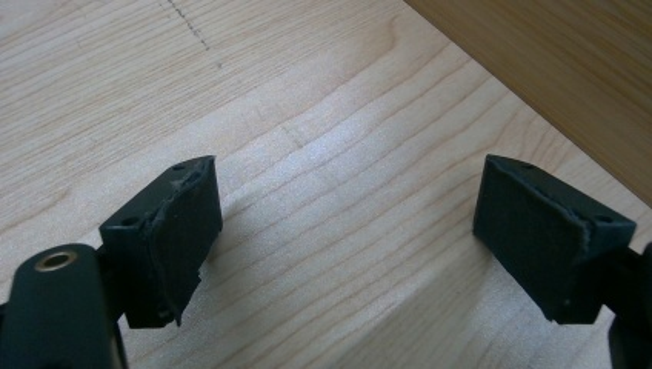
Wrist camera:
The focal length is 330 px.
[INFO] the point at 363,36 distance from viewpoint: 13.3 cm
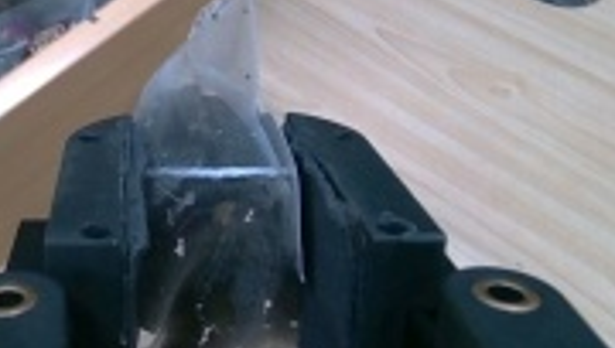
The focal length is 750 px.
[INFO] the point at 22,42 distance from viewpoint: 25.8 cm
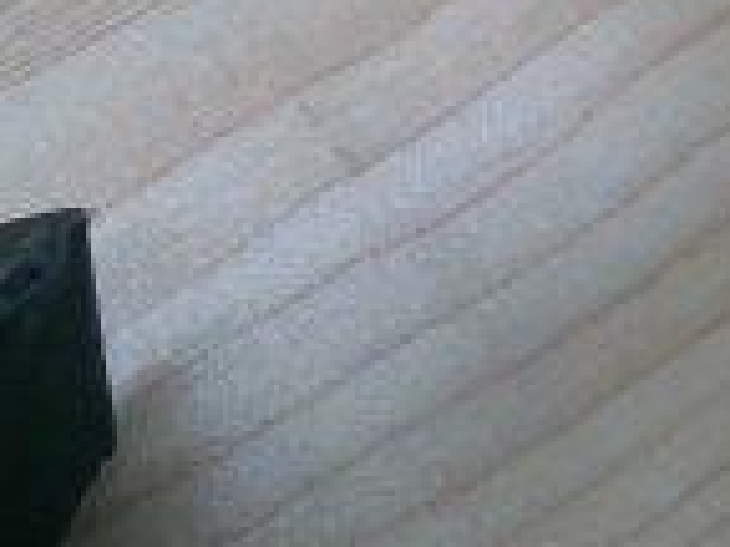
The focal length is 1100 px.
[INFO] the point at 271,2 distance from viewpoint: 12.4 cm
